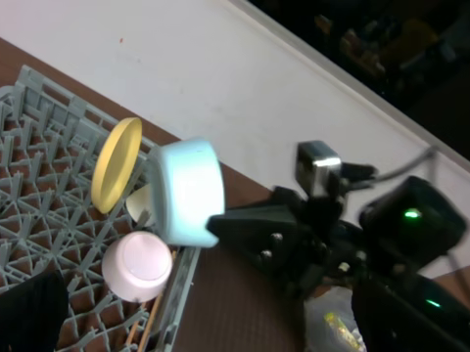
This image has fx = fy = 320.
> What is the remaining forward travel for the fingers to reach the light blue bowl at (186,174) (centimetres)? Don't use digits.
Nineteen centimetres
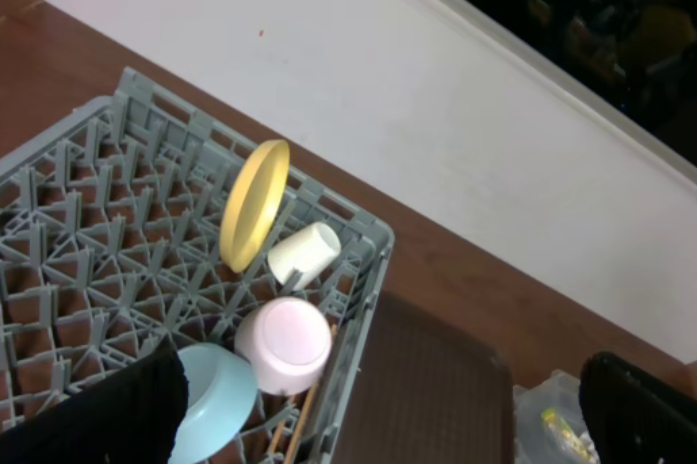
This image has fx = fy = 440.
> What is the remaining forward travel for the fingers to reach the light blue bowl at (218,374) (centimetres)? Don't use digits.
Twenty-five centimetres
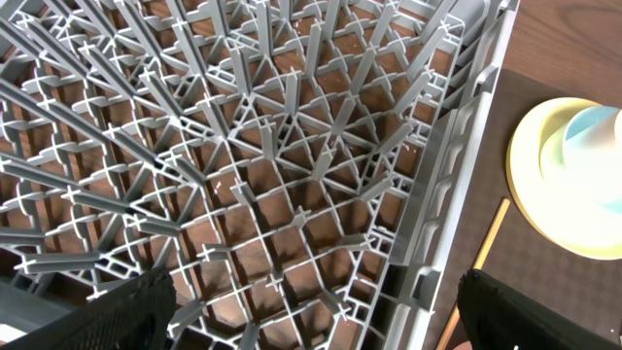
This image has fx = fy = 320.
> What is the remaining forward travel for the fingers to reach the round yellow plate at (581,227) (centimetres)? Don't use digits.
Twenty-two centimetres
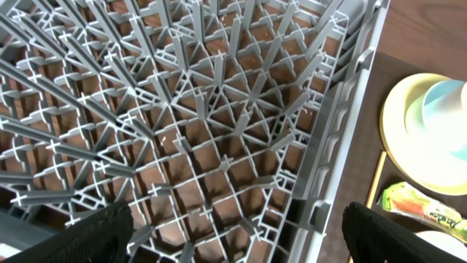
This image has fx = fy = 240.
> What is the remaining forward travel for the fingers to reach the round yellow plate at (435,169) (centimetres)? Don't use digits.
Twenty-two centimetres
